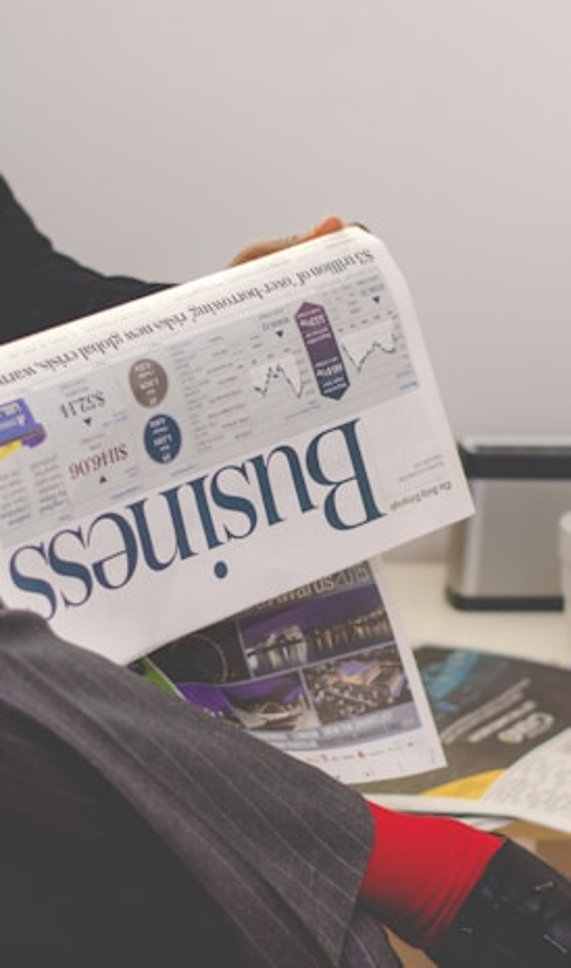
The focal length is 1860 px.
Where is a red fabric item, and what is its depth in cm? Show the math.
Pixel: (424, 870)
Endpoints: (390, 927), (453, 820)
Size in the image = √((453 − 390)² + (927 − 820)²) = 124 px
Real size ≈ 9.5 cm
Distance = focal length × real size / size in the image = 1860 × 9.5 / 124 = 142.5 cm
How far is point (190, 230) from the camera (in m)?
1.992
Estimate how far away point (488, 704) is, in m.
1.770
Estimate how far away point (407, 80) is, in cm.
192.9
